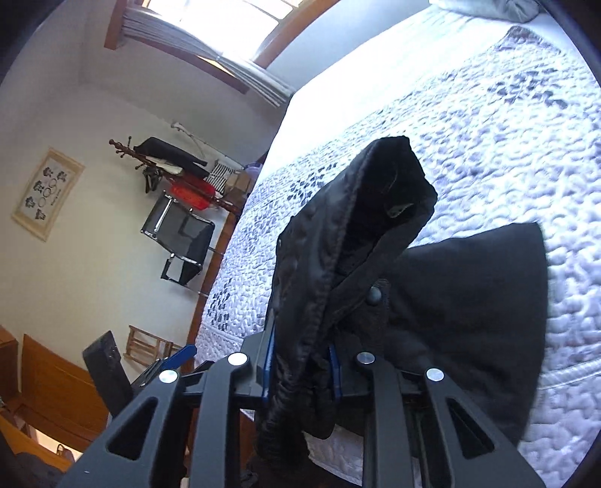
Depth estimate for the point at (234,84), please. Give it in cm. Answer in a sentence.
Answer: Measured from the camera, the point at (234,84) is 190.9 cm away.
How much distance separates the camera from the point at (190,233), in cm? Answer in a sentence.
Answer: Relative to the camera, the point at (190,233) sits at a depth of 221.2 cm.
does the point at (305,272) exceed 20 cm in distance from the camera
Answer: No
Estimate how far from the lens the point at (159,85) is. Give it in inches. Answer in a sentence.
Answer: The estimated depth of the point at (159,85) from the camera is 71.8 in.
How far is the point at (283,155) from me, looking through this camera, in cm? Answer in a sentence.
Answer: Seen from the camera, the point at (283,155) lies at a depth of 99.4 cm.
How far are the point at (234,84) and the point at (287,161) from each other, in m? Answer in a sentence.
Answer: The Euclidean distance from the point at (234,84) to the point at (287,161) measures 1.876 m.
